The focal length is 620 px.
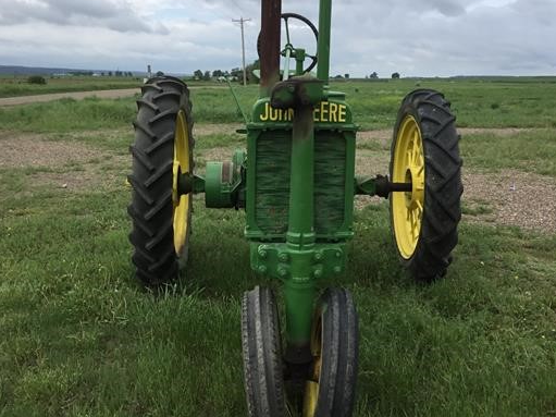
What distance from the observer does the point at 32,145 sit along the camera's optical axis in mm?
12660

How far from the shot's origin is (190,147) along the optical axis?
5098 mm

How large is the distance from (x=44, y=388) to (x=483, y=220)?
5072 mm

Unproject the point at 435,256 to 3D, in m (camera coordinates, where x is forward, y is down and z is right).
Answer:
(4.20, 0.33, 1.08)

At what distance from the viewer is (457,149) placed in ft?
13.9

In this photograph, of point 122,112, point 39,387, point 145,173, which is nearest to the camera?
point 39,387

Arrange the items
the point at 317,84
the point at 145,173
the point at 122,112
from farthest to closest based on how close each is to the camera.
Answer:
the point at 122,112 → the point at 145,173 → the point at 317,84

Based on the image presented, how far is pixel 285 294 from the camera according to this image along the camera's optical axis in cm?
281

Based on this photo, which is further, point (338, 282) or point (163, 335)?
point (338, 282)

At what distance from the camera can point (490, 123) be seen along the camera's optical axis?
1824 cm

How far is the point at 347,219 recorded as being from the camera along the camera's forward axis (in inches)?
129

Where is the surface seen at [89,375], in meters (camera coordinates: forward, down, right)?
(3.28, 0.87, -0.98)

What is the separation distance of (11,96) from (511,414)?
112 ft

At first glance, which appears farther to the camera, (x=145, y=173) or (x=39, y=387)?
(x=145, y=173)

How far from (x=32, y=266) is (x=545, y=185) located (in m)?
6.80

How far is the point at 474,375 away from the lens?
317cm

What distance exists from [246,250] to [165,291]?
3.93 ft

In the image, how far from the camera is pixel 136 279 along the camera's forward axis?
14.5 ft

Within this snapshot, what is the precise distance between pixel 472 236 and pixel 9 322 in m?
4.15

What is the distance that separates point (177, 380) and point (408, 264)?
2.10 meters

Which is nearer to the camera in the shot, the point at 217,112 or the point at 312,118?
the point at 312,118

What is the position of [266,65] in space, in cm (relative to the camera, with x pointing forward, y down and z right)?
(376, -88, -7)

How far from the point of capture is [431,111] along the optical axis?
4344mm
